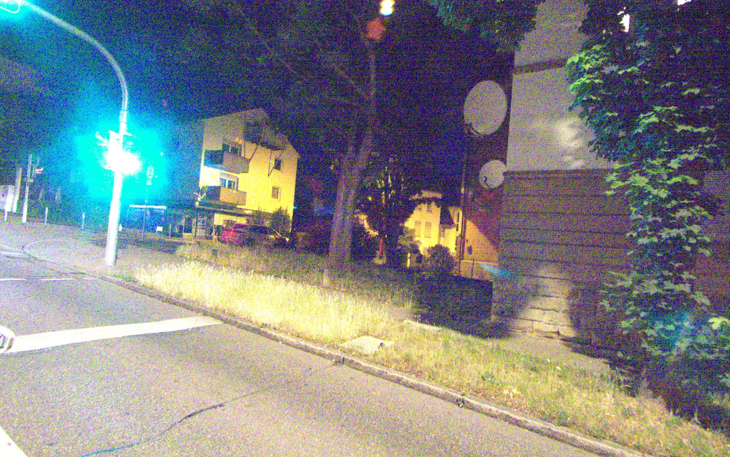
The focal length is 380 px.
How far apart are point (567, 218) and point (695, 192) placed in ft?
9.96

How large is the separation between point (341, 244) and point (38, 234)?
1228 cm

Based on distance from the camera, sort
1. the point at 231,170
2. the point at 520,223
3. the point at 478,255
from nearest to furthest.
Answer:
the point at 520,223
the point at 478,255
the point at 231,170

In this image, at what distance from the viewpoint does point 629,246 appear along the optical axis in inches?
247

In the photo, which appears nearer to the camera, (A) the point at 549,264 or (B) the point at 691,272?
(B) the point at 691,272

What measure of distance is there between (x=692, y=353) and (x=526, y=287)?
342 cm

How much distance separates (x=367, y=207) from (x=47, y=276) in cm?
1599

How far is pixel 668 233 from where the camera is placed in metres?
3.63

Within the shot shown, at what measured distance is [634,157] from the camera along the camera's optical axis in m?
4.00

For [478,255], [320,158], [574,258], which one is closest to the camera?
[574,258]

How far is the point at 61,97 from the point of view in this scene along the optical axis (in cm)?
2283

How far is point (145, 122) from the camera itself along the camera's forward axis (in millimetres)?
35200

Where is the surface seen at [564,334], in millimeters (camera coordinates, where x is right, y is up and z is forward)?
(3497, -1625, 6617)

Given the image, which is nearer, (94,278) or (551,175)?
(551,175)

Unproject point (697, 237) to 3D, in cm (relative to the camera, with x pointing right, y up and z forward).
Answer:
(316, 1, 358)

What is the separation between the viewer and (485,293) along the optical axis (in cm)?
1290

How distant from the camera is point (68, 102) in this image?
2315cm

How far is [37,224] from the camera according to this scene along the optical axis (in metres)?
19.8

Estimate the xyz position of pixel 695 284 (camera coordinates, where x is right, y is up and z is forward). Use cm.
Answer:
(338, -45, 386)

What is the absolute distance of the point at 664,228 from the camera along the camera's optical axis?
12.8ft

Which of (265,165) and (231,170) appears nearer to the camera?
(231,170)

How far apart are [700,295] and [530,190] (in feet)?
12.4

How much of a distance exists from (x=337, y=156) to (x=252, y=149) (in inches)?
514
